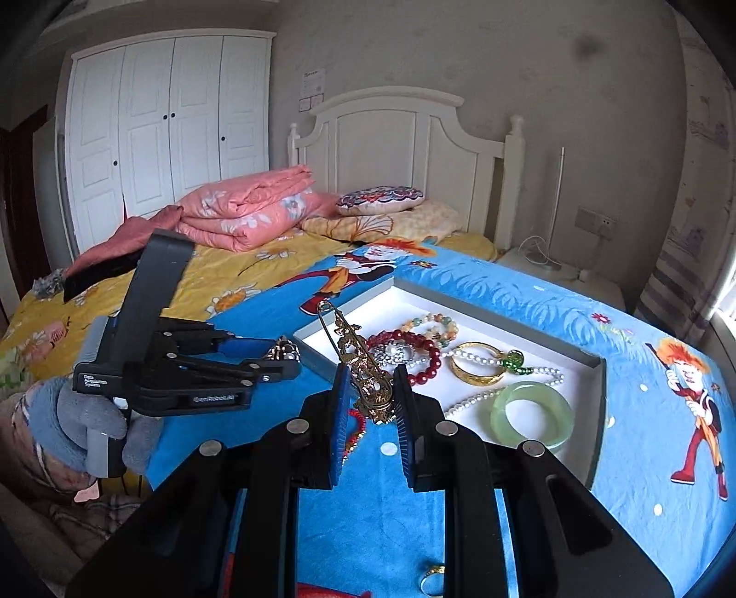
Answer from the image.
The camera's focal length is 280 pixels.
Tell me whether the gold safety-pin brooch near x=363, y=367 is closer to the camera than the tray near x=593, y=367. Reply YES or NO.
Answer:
YES
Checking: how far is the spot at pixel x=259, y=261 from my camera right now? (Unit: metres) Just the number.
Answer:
0.920
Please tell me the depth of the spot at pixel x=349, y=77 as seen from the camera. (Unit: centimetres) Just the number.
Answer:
127.6
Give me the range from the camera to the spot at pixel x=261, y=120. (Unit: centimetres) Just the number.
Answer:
184.2
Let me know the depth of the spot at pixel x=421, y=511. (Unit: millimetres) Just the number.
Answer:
152
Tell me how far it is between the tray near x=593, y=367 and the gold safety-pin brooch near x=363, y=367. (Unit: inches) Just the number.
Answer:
10.6
